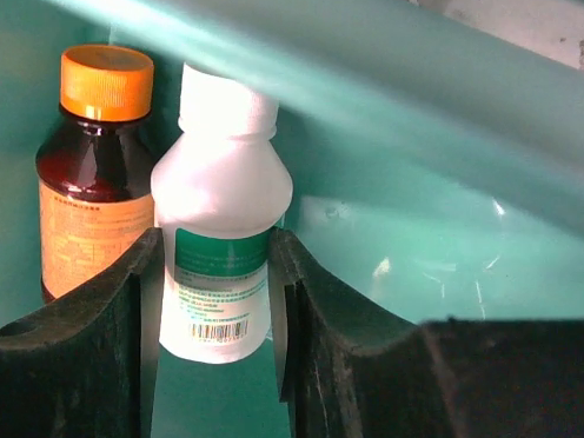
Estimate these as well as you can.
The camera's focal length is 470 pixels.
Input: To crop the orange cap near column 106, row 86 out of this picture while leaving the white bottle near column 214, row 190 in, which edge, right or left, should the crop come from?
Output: left
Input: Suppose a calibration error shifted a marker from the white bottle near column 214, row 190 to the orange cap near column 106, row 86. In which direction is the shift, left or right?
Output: left
